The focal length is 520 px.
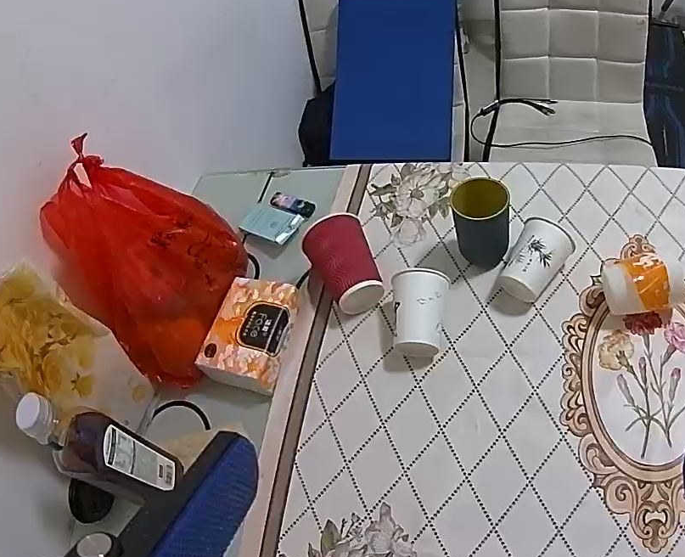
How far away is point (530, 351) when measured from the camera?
22.38 inches

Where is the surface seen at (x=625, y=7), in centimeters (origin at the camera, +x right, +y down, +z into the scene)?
(64.1, -66.8, 99.3)

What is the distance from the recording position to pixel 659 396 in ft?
1.602

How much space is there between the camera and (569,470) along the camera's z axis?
477mm

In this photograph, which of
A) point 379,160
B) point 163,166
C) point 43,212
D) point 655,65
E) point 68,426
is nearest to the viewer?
point 68,426

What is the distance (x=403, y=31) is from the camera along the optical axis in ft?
3.737

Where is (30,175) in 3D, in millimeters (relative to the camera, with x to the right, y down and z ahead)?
(-408, -126, 572)

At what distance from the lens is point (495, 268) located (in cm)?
64.8

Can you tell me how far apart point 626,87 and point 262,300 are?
109.4 cm

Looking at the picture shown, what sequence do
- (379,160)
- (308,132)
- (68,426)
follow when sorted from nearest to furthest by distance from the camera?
(68,426)
(379,160)
(308,132)

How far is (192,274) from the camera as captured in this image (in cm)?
65.8

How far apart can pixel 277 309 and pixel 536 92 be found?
0.994 metres

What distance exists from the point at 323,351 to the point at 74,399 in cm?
31.9

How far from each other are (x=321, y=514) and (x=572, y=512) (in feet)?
0.878

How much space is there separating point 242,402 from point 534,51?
3.560 feet

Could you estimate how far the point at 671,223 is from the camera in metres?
0.607

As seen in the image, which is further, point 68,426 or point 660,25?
point 660,25

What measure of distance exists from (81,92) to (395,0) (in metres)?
0.801

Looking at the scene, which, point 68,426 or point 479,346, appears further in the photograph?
point 479,346

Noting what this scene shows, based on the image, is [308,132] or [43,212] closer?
[43,212]

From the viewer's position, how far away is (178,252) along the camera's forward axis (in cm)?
64.1

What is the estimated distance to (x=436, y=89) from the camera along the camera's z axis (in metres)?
1.150

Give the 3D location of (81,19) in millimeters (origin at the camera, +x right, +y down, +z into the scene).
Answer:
(-385, -347, 596)
